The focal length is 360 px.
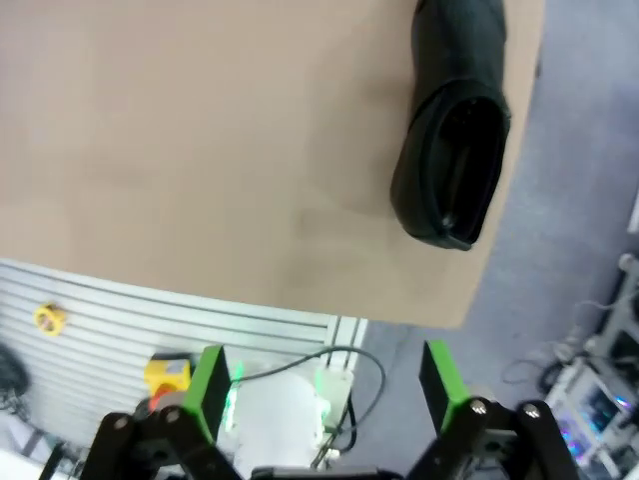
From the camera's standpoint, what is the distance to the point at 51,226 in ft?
1.078

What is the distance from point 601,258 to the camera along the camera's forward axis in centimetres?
145.2

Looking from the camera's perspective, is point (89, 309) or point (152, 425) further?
point (89, 309)

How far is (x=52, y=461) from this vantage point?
1.512 feet

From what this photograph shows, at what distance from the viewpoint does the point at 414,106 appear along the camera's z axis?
0.257 metres

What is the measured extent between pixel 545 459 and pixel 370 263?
0.969 ft

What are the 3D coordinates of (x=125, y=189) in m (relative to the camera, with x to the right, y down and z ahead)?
(-0.191, -0.059, 0.320)

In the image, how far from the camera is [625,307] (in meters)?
1.390

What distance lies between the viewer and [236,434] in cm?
48.7

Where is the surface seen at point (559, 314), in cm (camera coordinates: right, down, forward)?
(123.0, 33.5, 156.0)

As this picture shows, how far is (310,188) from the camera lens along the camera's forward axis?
13.02 inches

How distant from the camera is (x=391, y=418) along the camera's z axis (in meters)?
1.698

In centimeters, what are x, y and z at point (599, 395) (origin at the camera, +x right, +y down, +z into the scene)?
(166.7, 87.0, 156.8)

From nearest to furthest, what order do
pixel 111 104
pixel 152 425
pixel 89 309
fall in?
1. pixel 152 425
2. pixel 111 104
3. pixel 89 309

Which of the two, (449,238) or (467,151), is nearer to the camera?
(449,238)

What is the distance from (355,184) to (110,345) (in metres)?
0.521

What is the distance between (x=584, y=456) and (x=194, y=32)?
2.501 meters

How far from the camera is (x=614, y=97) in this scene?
3.771ft

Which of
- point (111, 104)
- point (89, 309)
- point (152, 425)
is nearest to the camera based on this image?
point (152, 425)

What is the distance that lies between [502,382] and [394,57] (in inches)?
75.37

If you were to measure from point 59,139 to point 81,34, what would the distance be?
110 millimetres

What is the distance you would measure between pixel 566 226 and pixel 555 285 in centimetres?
30.0

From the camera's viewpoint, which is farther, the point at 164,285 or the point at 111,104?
the point at 164,285
